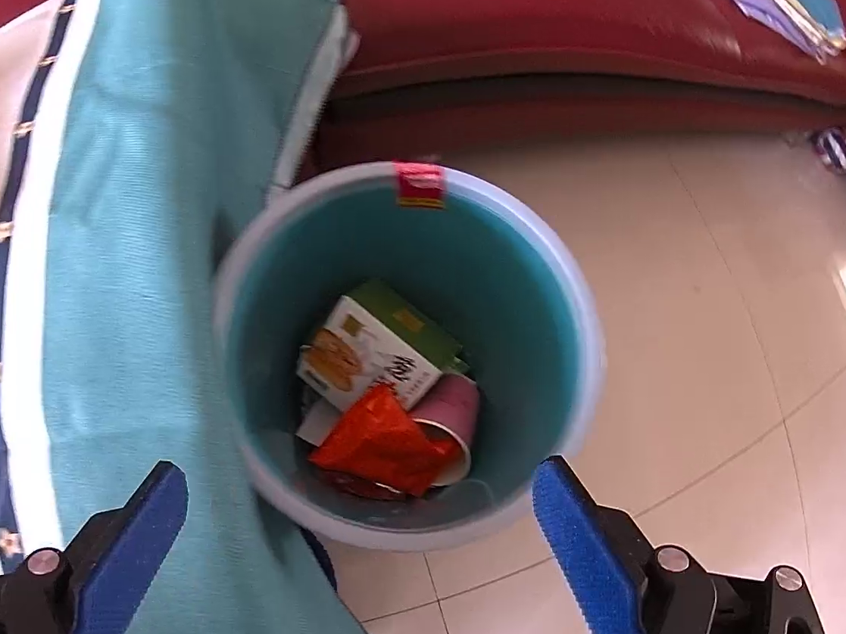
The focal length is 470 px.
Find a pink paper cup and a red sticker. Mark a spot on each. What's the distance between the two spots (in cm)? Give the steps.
Pink paper cup: at (449, 407), depth: about 37.5 cm
Red sticker: at (419, 181), depth: about 28.7 cm
Offset in the image plane: about 16.1 cm
Depth offset = 37.5 - 28.7 = 8.8 cm
Total distance = sqrt(offset in the image plane^2 + depth offset^2) = sqrt(16.1^2 + 8.8^2) = 18.3 cm
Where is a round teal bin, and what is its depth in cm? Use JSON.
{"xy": [479, 263], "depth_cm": 32.8}
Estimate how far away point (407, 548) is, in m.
0.22
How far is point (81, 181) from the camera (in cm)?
22.2
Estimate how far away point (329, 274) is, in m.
0.36
